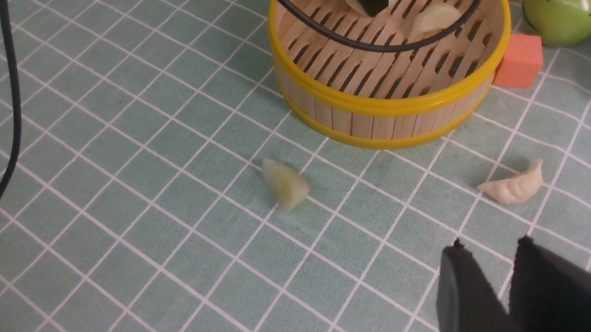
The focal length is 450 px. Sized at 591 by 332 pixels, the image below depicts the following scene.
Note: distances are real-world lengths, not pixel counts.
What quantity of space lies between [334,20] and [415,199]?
0.669 feet

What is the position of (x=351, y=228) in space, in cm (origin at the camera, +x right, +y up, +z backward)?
(4.8, -5.4, -38.6)

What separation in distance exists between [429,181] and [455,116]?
0.204 ft

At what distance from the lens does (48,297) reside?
0.383m

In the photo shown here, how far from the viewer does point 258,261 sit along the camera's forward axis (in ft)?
1.245

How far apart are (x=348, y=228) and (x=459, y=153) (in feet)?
0.410

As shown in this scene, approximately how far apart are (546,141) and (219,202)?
0.301m

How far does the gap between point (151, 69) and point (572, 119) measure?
42.3 cm

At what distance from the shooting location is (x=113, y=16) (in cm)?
54.3

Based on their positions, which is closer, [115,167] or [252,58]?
[115,167]

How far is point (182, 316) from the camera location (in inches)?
14.32

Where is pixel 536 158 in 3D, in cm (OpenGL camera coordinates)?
(21.5, 0.7, -40.2)

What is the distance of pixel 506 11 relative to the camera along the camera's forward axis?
40.5 centimetres

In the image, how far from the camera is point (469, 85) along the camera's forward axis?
1.213 feet

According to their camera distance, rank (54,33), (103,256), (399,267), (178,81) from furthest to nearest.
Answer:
1. (54,33)
2. (178,81)
3. (103,256)
4. (399,267)

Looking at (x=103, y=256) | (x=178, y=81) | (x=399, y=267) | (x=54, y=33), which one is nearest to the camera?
(x=399, y=267)

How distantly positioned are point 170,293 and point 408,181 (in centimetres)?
22.3

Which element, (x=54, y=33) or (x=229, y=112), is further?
(x=54, y=33)

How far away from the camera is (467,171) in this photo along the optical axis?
0.402m

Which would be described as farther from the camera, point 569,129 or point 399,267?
point 569,129

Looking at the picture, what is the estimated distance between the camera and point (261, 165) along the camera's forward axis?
0.425 meters

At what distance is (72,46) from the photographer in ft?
1.725

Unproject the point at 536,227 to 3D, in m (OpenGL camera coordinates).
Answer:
(0.199, -0.051, -0.371)
